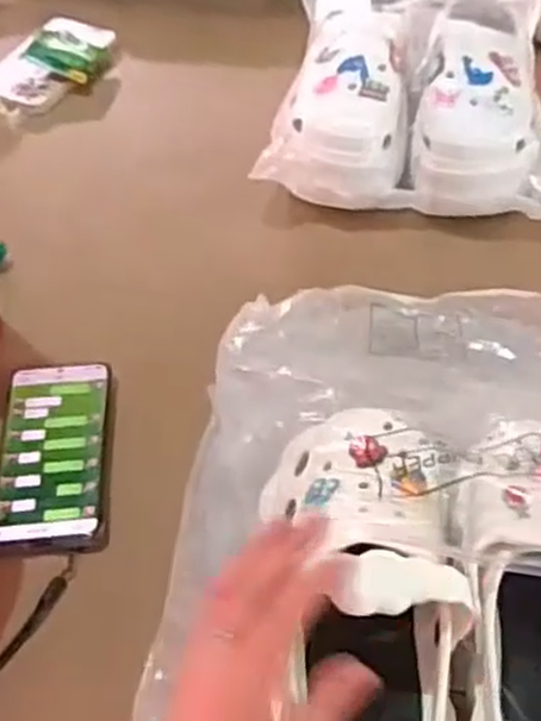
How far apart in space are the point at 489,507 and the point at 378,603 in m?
0.12

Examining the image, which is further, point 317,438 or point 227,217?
point 227,217

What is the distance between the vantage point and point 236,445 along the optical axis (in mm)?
643

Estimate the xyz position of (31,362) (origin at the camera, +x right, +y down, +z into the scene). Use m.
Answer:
(-0.187, 0.007, 0.748)

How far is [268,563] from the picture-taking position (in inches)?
16.41

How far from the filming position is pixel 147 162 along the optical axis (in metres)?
0.92

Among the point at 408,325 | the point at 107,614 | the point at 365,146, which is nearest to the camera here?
the point at 107,614

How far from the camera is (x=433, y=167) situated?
0.82 m

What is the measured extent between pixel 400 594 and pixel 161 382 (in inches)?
13.12

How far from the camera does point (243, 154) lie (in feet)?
3.03

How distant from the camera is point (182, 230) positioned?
0.85 m

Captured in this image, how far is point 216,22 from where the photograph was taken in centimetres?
113.3

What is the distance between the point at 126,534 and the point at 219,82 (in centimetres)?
57.4

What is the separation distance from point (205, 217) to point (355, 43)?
21.9 centimetres

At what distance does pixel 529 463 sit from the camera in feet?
1.76

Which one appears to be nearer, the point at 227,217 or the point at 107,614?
the point at 107,614

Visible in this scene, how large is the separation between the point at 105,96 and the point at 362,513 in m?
0.65

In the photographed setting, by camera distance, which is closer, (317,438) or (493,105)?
(317,438)

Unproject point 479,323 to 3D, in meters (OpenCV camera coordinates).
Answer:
(0.182, -0.031, 0.753)

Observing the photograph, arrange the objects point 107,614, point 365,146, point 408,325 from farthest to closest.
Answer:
point 365,146, point 408,325, point 107,614

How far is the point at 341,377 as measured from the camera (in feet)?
2.24

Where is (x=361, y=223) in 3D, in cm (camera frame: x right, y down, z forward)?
(9.1, -12.6, 86.4)

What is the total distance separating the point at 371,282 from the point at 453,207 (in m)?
0.11
